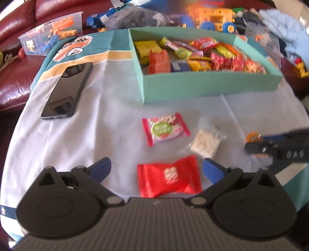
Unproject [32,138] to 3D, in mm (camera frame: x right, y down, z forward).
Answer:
(-223, 27, 188)

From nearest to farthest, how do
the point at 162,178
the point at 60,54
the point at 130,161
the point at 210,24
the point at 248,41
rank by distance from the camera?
the point at 162,178 < the point at 130,161 < the point at 60,54 < the point at 248,41 < the point at 210,24

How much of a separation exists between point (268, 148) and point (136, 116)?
19.4cm

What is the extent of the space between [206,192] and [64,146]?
203mm

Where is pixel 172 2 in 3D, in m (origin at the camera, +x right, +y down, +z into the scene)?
(0.094, -0.676, 0.584)

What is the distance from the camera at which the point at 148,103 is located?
0.239 metres

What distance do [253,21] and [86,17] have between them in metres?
1.207

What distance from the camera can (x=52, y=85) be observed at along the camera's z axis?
0.269 meters

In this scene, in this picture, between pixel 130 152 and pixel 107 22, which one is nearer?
pixel 130 152

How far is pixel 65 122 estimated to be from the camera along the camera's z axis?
20.7cm

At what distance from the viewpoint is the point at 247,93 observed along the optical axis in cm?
27.9

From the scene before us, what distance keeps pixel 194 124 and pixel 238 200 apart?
6.77 inches

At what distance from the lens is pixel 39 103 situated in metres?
0.237

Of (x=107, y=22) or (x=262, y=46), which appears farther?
(x=262, y=46)

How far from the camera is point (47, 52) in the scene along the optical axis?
1.462ft

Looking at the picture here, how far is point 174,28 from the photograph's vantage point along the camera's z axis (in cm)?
34.5

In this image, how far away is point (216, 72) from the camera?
0.696ft

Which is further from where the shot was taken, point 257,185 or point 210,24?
point 210,24

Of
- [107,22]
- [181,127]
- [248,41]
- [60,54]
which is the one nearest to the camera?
[181,127]

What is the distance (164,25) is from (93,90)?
53.7 cm

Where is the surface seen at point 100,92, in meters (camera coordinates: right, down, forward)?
(-0.102, -0.057, 0.248)

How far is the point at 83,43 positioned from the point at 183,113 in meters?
0.423

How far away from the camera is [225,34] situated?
1.240 ft
